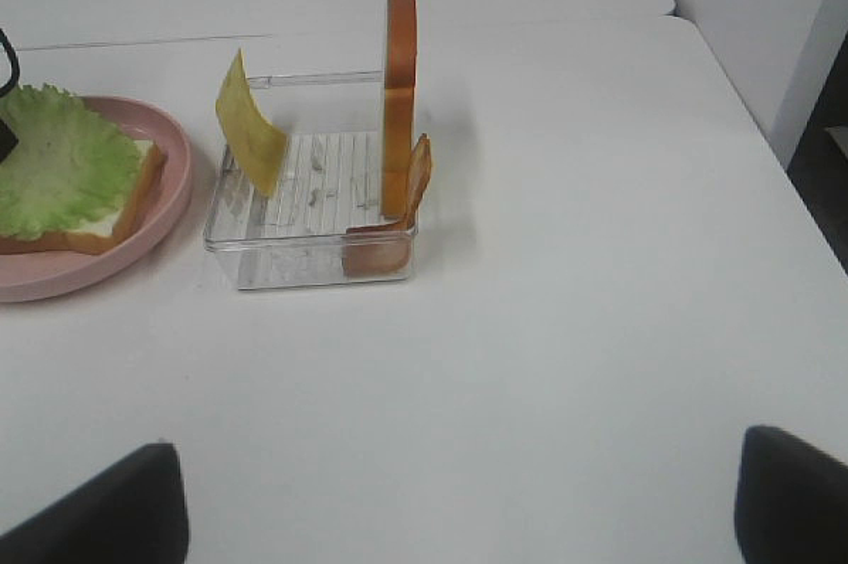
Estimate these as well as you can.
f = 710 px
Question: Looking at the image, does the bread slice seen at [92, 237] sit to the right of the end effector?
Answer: no

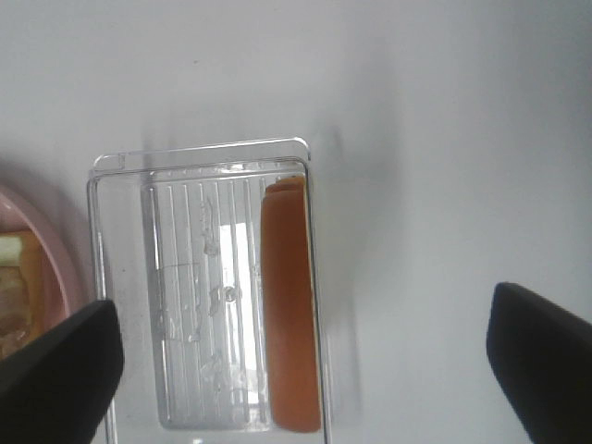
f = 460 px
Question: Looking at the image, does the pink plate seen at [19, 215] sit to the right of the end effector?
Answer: no

